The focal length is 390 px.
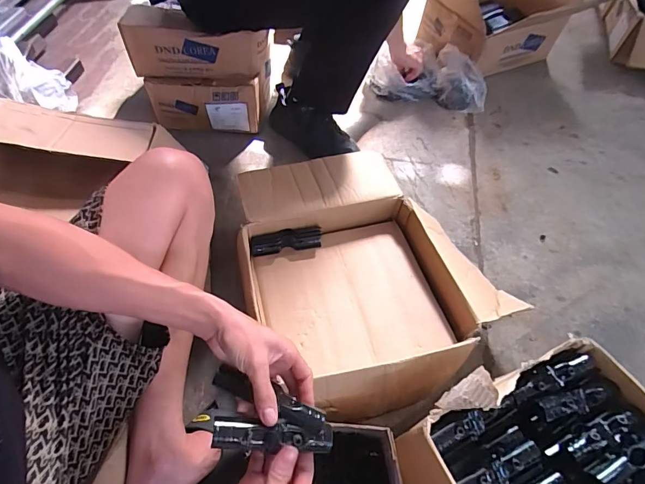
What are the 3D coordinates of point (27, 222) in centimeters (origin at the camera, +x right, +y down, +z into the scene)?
(-28.5, -1.9, 35.4)

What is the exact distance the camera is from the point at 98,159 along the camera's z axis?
1.911ft

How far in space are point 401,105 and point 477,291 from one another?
65.3 cm

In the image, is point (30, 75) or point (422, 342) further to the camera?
point (30, 75)

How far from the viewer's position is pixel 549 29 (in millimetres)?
1201

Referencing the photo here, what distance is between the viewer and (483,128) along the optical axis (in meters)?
1.101

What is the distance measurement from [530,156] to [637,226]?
0.268m

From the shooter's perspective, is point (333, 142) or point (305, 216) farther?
point (333, 142)

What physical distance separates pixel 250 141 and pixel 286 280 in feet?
1.516

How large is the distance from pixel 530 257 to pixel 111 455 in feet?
2.739

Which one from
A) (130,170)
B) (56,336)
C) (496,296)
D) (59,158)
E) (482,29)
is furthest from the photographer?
(482,29)

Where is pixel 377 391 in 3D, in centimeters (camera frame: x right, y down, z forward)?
(8.0, 22.5, 60.3)

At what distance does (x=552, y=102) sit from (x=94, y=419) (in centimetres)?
132.2

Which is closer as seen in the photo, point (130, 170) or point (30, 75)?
point (130, 170)

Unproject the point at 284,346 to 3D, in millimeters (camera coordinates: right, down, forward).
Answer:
(-45, 119, 444)

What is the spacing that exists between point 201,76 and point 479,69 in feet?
2.582

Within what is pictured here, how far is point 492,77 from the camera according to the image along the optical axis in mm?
1242

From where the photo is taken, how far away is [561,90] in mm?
1231

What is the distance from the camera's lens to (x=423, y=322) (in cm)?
66.8

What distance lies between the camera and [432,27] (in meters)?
1.267

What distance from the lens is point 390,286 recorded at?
704 millimetres

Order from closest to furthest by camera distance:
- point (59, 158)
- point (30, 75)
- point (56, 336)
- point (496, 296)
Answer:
point (56, 336), point (59, 158), point (496, 296), point (30, 75)

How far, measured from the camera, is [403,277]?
2.352 feet
